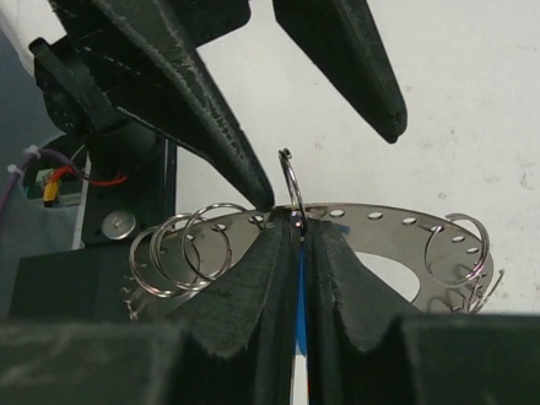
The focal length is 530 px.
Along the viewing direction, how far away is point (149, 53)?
~0.130 metres
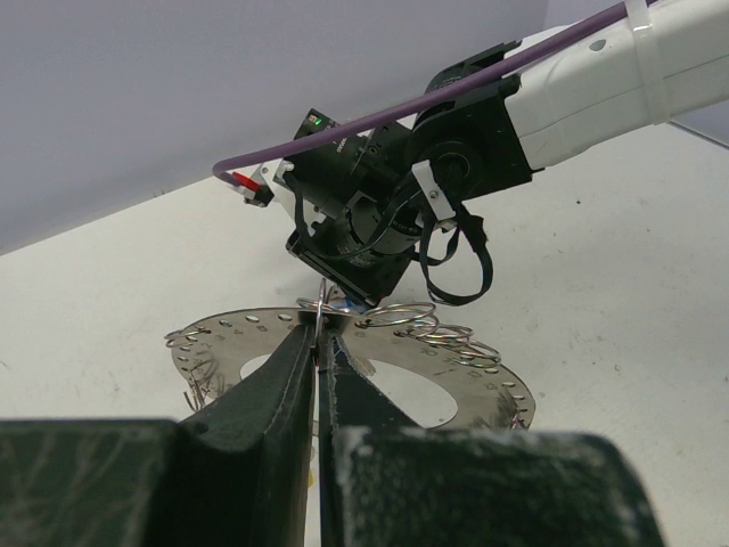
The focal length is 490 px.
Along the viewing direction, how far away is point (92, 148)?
~0.633 metres
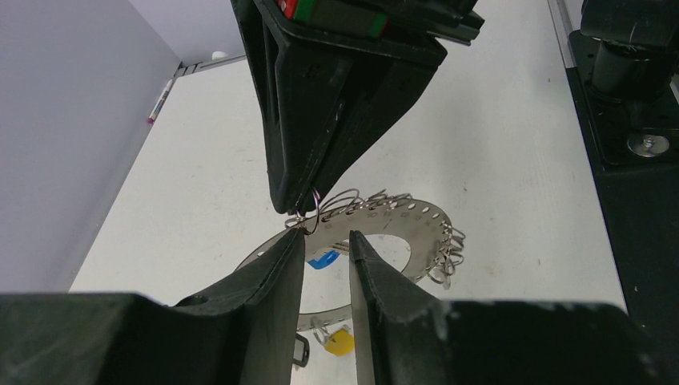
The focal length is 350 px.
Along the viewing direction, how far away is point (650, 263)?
~0.280 metres
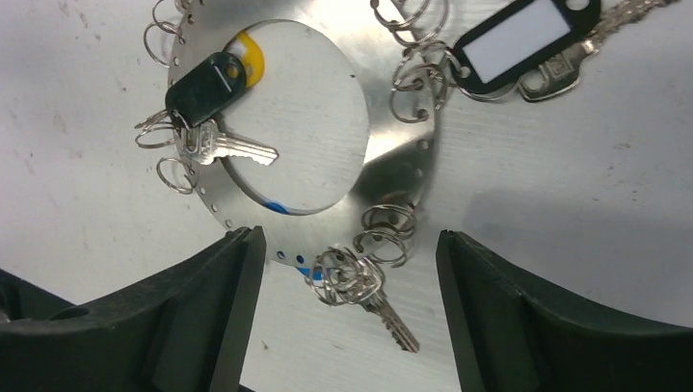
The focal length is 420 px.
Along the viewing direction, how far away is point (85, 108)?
~0.255 metres
